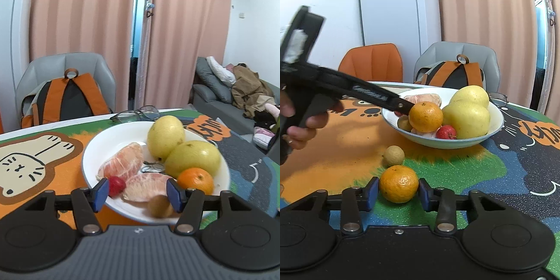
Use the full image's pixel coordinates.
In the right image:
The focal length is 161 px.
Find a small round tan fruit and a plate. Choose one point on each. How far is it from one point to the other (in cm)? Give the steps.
Small round tan fruit: pixel (394, 155), depth: about 19.1 cm
Plate: pixel (496, 127), depth: about 19.9 cm
Gap across the image: about 14.9 cm
Depth gap = 19.9 - 19.1 = 0.8 cm
Distance = sqrt(gap across the image^2 + depth gap^2) = sqrt(14.9^2 + 0.8^2) = 14.9 cm
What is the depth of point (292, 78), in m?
0.115
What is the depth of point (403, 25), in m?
0.907
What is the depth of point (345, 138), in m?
0.266
